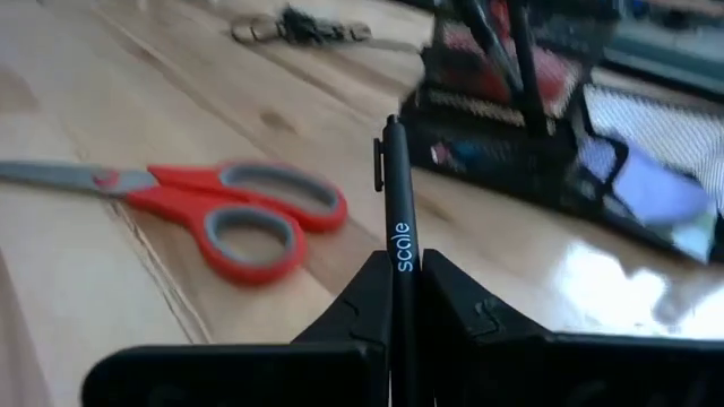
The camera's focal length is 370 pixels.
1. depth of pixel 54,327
11.3 centimetres
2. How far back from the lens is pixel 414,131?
25.3 centimetres
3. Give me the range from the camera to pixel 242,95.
27.1 centimetres
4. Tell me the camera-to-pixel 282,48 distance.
37.7 centimetres
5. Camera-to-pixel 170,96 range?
25.1 centimetres
